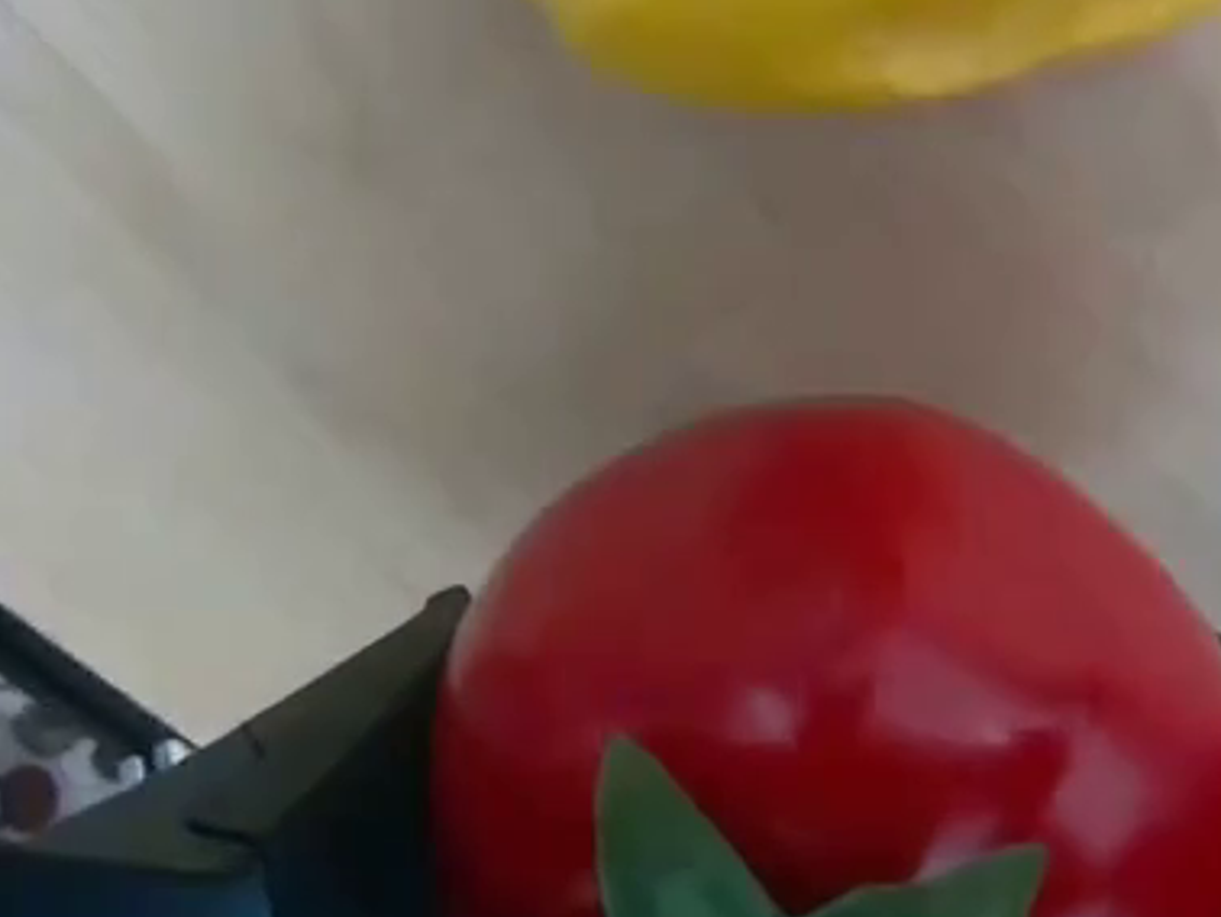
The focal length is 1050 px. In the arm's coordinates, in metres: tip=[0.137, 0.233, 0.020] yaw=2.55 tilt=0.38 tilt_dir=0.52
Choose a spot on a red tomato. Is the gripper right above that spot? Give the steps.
Red tomato: pixel (841, 734)
Going straight down, the gripper lands at: (873, 504)
Offset right in the image ≈ 0.001 m
Offset up in the image ≈ 0.029 m, ignoring height (the point only appears below the landing spot because of the viewpoint)
Image right, in the arm's axes = (cos(yaw), sin(yaw)) = (cos(2.55), sin(2.55)) = (-0.830, 0.558)
Image up, in the arm's axes = (-sin(yaw), cos(yaw)) = (-0.558, -0.830)
Move = offset right × image right + offset up × image up = 0.001 × (-0.830, 0.558) + 0.029 × (-0.558, -0.830) = (-0.017, -0.024) m
Goal = tip + move = (0.137, 0.233) + (-0.017, -0.024) = (0.120, 0.209) m
Length of the move = √((-0.017)² + (-0.024)²) = 0.029 m
Lined up (within 0.02 m)? 0.029 ≥ 0.02, so no
